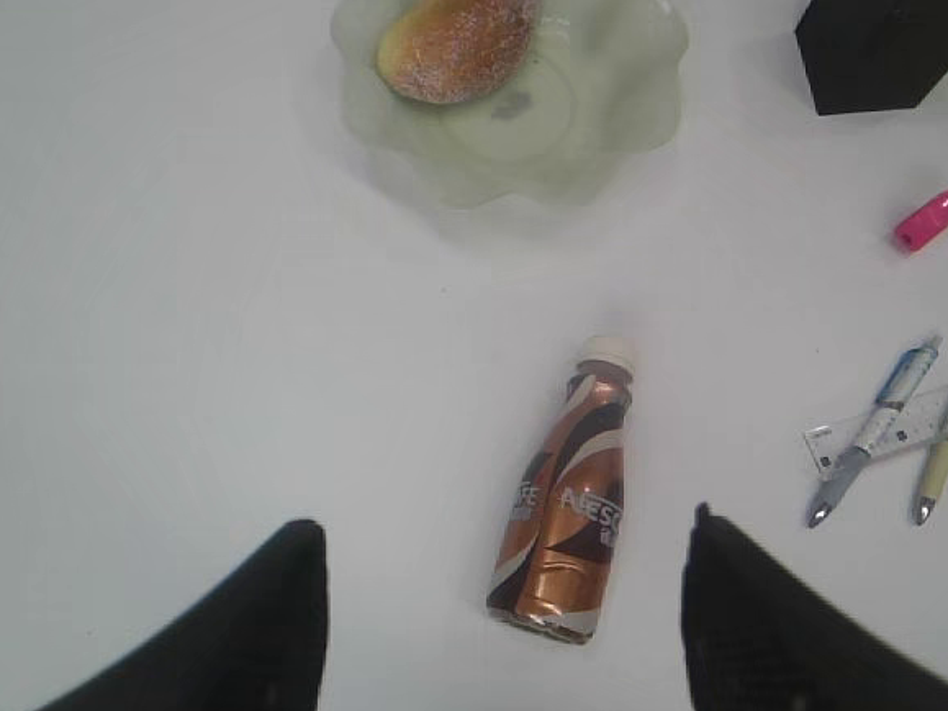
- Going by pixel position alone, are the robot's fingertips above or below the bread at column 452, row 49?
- Below.
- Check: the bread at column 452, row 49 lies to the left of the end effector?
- Yes.
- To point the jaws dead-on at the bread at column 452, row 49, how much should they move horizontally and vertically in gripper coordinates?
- Left: 1.1 in and up: 2.9 in.
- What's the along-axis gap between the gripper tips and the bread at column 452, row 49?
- 16.6 in.
